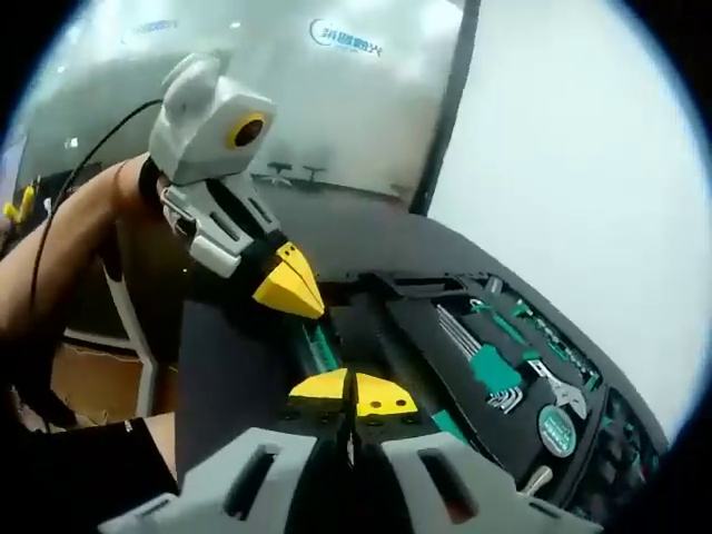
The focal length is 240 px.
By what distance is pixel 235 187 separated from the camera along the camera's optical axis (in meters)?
0.16

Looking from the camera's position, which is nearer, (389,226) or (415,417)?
(415,417)

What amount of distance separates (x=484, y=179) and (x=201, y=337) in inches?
30.91

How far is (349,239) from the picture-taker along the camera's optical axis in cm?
36.1

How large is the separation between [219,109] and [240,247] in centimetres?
8.4

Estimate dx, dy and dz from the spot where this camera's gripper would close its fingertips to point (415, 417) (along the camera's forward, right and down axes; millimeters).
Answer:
(-60, 10, -3)

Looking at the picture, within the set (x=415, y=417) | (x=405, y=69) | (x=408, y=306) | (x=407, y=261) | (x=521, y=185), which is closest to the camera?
(x=415, y=417)

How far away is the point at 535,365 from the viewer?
169 millimetres

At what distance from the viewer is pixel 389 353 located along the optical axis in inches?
6.41

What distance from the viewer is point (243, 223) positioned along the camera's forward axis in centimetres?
16.1

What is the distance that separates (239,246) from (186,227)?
3.7cm

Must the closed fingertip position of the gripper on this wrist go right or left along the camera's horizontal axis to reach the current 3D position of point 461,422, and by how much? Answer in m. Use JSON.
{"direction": "right", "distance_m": 0.058}

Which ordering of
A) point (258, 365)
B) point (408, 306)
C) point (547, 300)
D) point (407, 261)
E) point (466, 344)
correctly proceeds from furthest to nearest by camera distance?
1. point (547, 300)
2. point (407, 261)
3. point (408, 306)
4. point (466, 344)
5. point (258, 365)

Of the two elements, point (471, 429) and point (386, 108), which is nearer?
point (471, 429)

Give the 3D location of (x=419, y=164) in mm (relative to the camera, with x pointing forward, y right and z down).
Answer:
(815, 254, -387)

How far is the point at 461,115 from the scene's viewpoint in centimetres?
67.3

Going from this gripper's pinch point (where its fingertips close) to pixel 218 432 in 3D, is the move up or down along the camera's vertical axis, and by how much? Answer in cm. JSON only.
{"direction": "down", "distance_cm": 4.0}

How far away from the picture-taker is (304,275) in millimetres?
168

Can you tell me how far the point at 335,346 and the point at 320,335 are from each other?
0.01 meters

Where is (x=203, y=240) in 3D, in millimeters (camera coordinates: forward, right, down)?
(115, -86, -14)

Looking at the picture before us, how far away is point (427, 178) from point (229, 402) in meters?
0.90

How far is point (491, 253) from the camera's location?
620 millimetres

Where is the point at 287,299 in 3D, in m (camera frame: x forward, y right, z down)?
(0.147, -0.042, 0.022)

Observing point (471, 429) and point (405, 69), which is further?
point (405, 69)

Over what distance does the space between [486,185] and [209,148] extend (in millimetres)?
741

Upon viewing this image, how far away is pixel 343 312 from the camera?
0.19 metres

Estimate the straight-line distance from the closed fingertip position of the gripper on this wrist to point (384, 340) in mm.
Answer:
47
